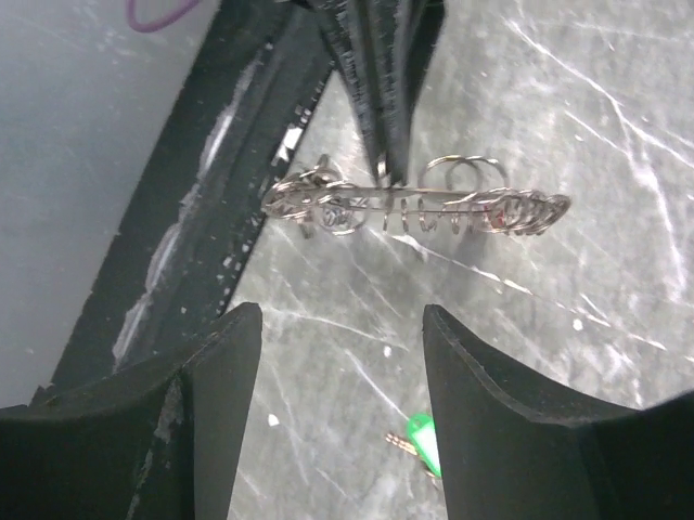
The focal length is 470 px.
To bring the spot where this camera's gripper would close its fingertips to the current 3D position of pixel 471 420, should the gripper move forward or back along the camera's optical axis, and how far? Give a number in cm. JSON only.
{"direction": "back", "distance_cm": 6.6}

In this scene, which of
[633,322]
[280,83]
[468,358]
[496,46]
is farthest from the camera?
[280,83]

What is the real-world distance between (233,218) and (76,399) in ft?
1.08

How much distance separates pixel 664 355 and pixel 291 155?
12.72 inches

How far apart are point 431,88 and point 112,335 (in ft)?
1.10

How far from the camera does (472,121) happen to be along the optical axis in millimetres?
372

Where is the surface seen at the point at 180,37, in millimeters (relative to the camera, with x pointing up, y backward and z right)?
(199, -420, -149)

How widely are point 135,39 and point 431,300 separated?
1.160 ft

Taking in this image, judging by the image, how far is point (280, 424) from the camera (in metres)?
0.37

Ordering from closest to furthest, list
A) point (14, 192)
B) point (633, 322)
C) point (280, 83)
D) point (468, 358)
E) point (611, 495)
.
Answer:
point (611, 495) → point (468, 358) → point (633, 322) → point (280, 83) → point (14, 192)

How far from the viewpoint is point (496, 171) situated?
0.36 m

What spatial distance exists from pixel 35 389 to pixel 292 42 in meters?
0.37

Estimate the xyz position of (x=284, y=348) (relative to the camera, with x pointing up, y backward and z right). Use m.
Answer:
(-0.071, -0.380, -0.050)

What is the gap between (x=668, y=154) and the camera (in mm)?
344

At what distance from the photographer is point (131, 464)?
0.07 m

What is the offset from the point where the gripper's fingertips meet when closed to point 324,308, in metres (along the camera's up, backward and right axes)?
(-0.020, -0.228, -0.015)

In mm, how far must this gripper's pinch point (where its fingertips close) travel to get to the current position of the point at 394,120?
65

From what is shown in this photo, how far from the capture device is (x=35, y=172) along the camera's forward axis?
0.43 meters

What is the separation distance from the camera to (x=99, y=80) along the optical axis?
1.411 ft

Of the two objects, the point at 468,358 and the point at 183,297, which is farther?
the point at 183,297

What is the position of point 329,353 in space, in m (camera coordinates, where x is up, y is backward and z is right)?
(-0.074, -0.373, -0.014)

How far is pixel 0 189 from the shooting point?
1.435 feet

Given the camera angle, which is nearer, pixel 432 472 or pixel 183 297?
pixel 432 472

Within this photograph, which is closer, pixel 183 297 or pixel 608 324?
pixel 608 324

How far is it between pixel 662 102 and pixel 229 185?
347mm

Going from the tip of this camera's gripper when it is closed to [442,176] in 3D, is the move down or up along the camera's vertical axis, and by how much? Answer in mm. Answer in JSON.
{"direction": "up", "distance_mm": 85}

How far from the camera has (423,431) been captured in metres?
0.35
